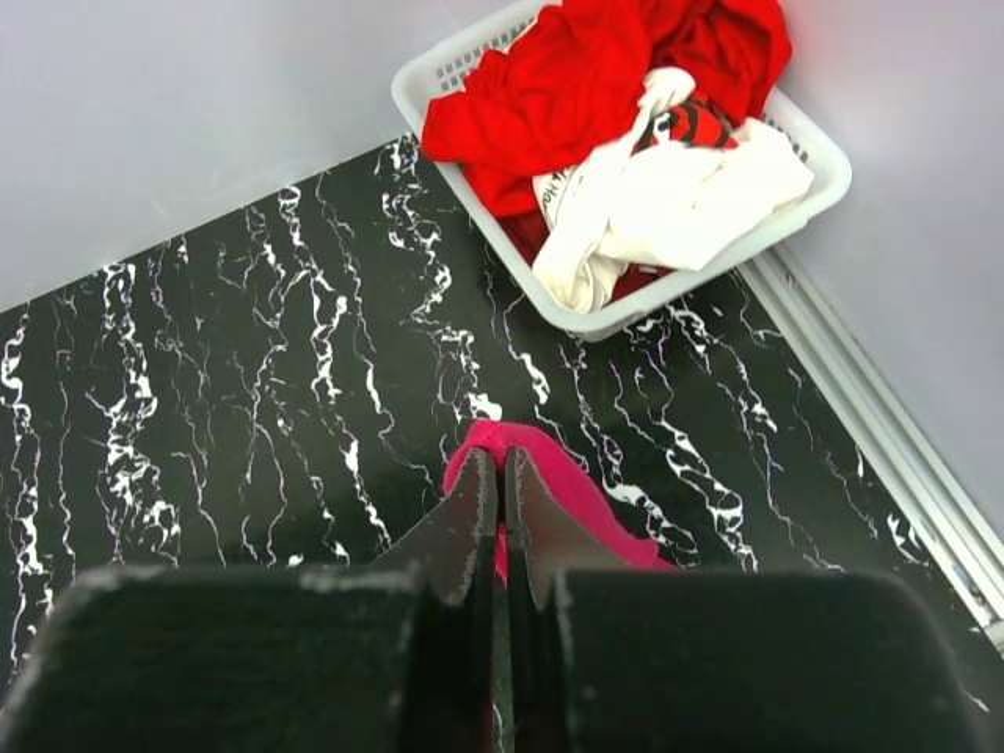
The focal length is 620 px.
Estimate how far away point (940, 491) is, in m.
0.469
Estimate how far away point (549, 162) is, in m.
0.473
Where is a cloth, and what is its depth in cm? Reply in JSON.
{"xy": [681, 200], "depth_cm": 43.2}
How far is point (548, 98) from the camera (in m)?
0.478
